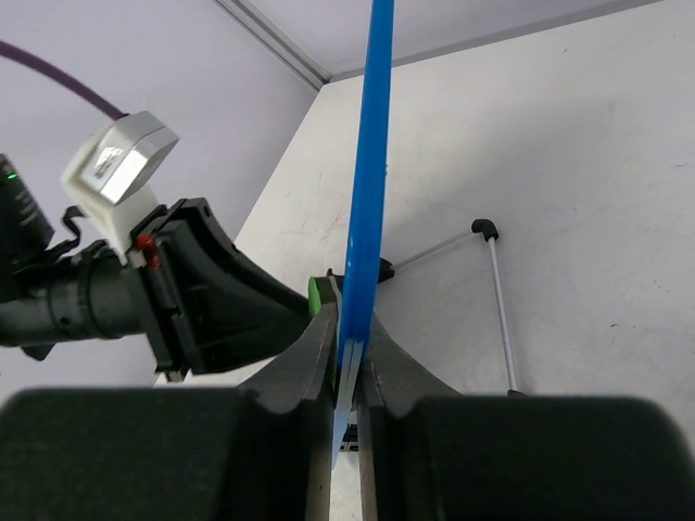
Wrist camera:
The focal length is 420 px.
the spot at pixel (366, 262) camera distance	0.079m.
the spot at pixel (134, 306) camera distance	0.235m.
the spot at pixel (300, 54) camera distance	0.722m.
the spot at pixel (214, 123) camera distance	0.703m.
